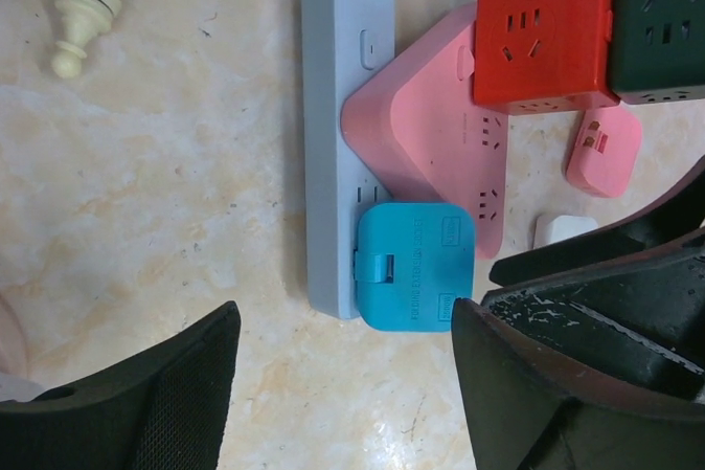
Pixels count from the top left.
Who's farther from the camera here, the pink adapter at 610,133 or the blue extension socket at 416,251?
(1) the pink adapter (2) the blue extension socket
1
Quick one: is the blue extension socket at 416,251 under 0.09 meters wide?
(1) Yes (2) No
1
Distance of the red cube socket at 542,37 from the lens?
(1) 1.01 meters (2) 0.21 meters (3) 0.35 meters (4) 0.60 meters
2
